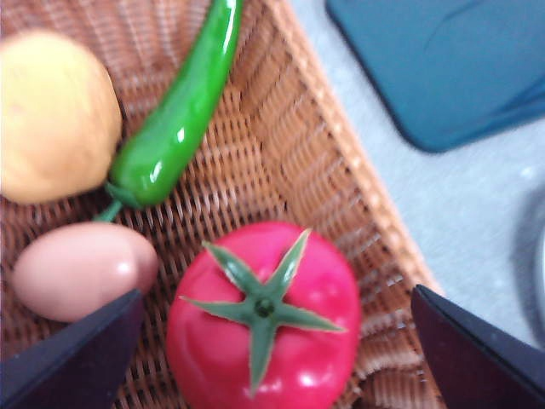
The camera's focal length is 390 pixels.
foreground pick, the surface at <412, 210> vs the pink egg @ <81, 267> = The pink egg @ <81, 267>
distance between the pink egg @ <81, 267> and the tomato @ <265, 320> = 85 mm
sensor-to-tomato @ <265, 320> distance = 135 mm
